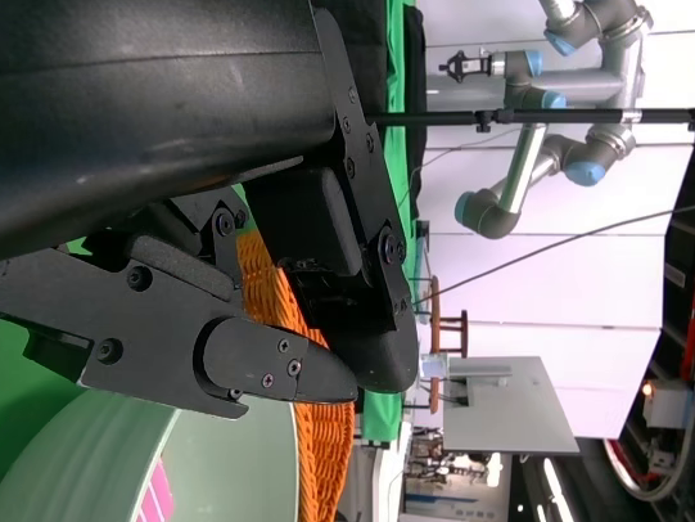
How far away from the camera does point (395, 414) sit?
3.609 feet

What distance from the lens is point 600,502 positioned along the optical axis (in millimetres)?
5445

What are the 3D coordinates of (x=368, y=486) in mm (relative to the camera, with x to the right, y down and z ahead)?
(48, 532, 1161)

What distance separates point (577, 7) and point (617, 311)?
4.143 ft

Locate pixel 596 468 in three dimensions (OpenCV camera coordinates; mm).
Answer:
(2932, 2441, 5761)

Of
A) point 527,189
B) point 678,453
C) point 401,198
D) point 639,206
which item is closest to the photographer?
point 401,198

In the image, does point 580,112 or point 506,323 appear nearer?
point 580,112

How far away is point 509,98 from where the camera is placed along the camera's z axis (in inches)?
58.84

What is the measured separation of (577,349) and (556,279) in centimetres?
34.6

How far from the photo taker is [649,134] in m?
1.912

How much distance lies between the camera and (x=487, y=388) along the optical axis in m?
1.625

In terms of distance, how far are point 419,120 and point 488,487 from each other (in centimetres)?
622.7

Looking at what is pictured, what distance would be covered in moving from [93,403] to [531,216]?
2180 mm

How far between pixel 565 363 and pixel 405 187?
5.244 ft

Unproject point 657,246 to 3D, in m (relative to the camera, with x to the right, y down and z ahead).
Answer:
(1.303, -0.062, 2.095)

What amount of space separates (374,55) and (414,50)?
35.4 cm

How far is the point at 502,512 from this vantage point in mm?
6029

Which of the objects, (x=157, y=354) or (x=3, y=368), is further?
(x=3, y=368)

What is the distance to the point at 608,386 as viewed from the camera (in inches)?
90.72

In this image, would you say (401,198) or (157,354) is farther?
(401,198)

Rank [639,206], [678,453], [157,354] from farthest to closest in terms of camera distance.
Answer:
[678,453]
[639,206]
[157,354]

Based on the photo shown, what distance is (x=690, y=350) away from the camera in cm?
430.7

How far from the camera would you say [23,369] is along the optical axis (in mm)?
222
